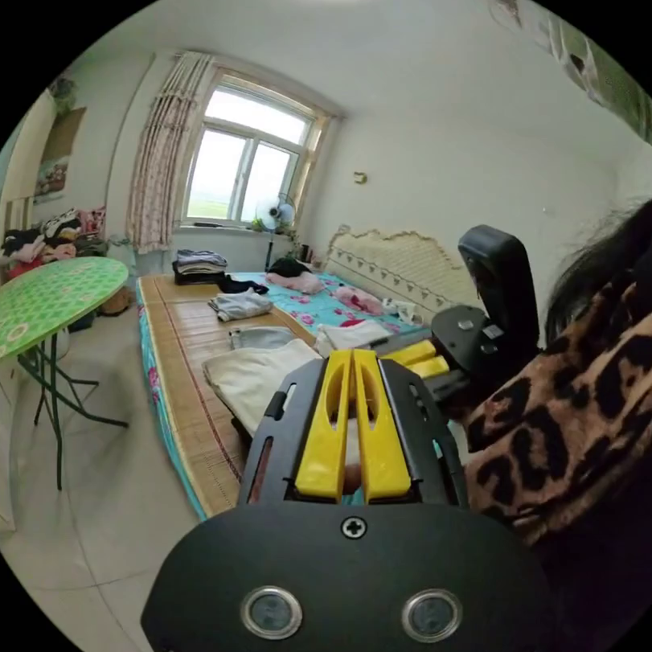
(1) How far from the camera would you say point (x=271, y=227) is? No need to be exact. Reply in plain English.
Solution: Estimated at 2.8 m.
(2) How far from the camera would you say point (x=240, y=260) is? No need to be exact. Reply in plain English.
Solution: Estimated at 3.1 m.
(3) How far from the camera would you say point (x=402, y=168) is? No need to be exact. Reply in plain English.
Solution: Estimated at 2.4 m.
